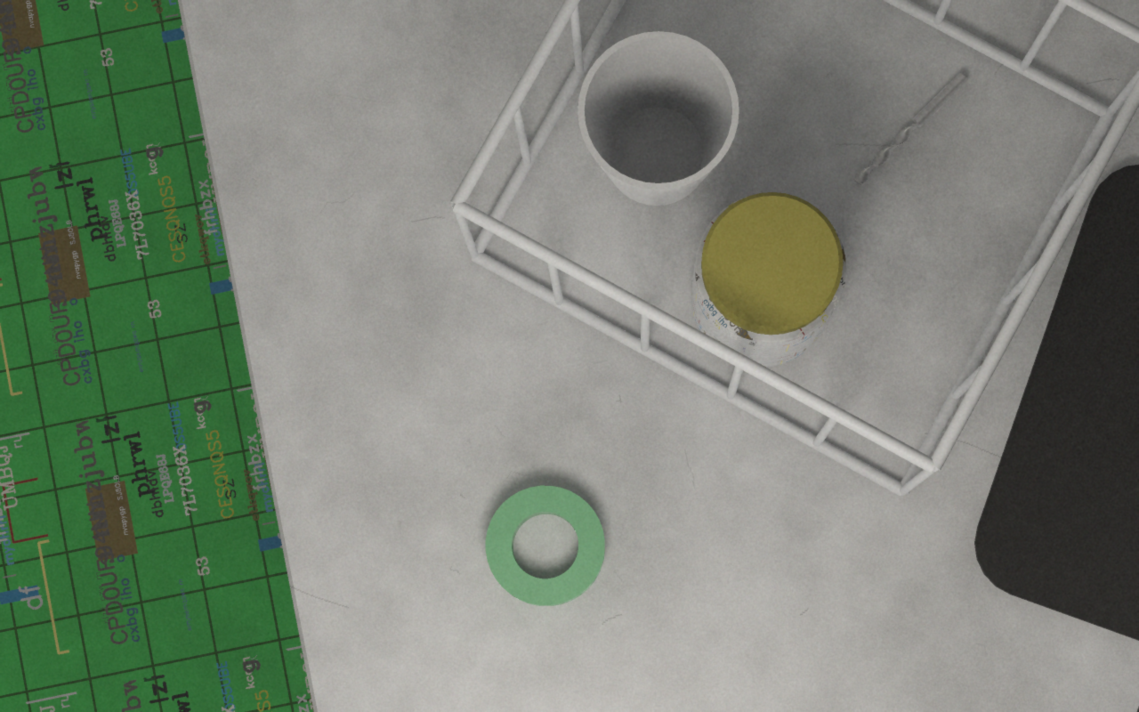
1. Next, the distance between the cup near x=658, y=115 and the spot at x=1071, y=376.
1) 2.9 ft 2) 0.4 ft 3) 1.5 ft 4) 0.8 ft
4) 0.8 ft
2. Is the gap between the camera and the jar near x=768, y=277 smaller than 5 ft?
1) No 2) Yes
2) Yes
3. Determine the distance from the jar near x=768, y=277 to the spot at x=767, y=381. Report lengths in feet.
0.2 ft
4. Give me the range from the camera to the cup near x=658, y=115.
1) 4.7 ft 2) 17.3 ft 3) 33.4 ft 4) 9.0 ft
1) 4.7 ft
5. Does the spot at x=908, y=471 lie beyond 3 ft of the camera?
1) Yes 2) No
1) Yes
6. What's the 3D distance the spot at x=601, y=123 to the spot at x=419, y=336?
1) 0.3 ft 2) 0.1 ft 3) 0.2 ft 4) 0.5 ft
4) 0.5 ft
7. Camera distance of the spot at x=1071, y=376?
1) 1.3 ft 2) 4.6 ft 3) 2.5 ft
2) 4.6 ft
